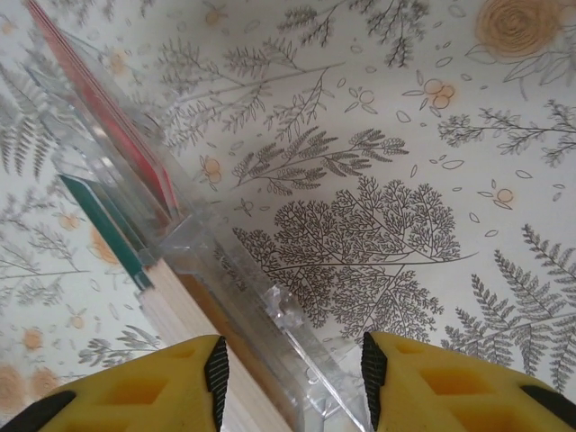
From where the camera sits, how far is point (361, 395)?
213mm

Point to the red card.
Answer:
(135, 135)

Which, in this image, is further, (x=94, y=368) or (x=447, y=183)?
(x=94, y=368)

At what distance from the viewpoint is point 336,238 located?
21.4 centimetres

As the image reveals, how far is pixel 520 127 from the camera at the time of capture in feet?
0.614

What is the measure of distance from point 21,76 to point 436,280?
33.7cm

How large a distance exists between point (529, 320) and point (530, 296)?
0.013m

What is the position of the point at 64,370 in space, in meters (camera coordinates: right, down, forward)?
(-0.177, 0.121, 0.271)

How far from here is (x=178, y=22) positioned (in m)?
0.236

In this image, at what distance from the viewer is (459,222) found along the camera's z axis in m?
0.197

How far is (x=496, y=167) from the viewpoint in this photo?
7.51 inches

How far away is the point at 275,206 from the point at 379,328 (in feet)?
0.318

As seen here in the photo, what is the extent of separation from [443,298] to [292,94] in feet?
0.495

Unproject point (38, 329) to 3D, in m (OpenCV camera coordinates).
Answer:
(-0.201, 0.091, 0.276)

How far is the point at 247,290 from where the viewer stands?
22.8 centimetres

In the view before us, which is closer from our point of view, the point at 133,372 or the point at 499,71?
the point at 133,372

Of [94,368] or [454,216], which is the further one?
[94,368]

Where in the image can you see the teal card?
[103, 220]

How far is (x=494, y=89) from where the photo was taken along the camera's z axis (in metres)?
0.190

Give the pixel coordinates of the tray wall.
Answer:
(270, 315)
